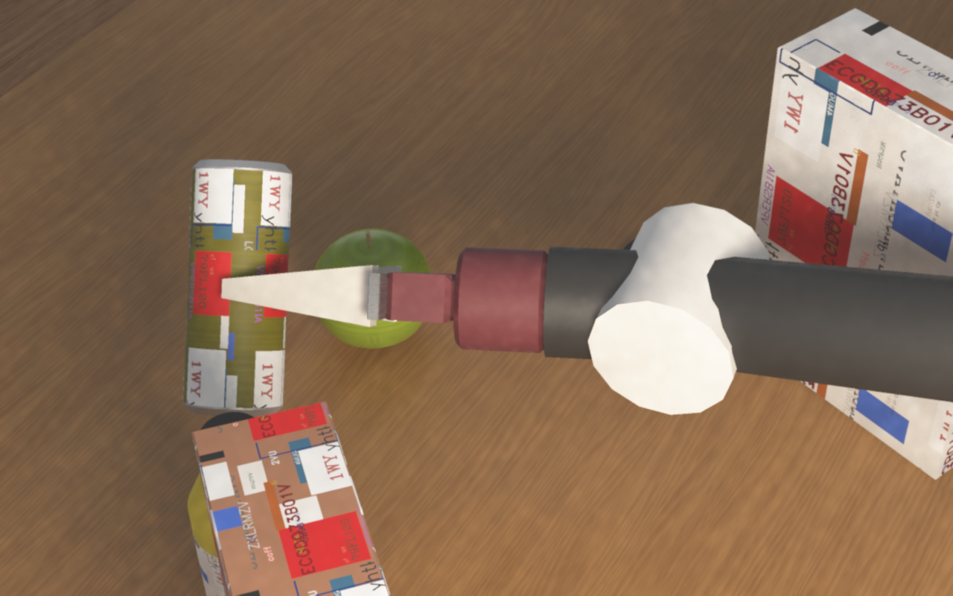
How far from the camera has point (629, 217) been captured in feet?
3.595

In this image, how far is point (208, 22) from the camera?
1.296m

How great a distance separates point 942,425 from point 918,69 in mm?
199

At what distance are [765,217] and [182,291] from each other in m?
0.386

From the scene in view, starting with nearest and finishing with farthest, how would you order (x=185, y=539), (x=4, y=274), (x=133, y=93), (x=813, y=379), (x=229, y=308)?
(x=813, y=379) → (x=229, y=308) → (x=185, y=539) → (x=4, y=274) → (x=133, y=93)

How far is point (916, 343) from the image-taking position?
0.718 m

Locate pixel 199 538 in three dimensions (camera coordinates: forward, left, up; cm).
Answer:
(76.6, 13.4, -11.6)

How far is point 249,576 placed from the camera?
0.606 meters

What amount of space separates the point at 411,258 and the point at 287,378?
108mm

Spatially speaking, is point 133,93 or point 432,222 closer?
point 432,222

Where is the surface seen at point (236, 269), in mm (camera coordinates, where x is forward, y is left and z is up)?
(822, 125, 15)

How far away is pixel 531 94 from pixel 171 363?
1.224ft

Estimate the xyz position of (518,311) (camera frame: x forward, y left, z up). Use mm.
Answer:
(806, -21, -7)

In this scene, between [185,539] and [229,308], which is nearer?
[229,308]

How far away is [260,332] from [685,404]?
0.224 m

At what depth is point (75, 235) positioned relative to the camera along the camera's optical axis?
3.593 feet

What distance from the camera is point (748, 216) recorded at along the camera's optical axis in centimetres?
109.4

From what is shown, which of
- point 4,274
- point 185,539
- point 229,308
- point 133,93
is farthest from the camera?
point 133,93

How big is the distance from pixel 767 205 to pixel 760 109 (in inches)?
11.11

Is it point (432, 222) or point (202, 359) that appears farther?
point (432, 222)

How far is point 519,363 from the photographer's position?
99.1 cm

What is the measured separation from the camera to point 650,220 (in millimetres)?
842

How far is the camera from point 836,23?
2.864 feet
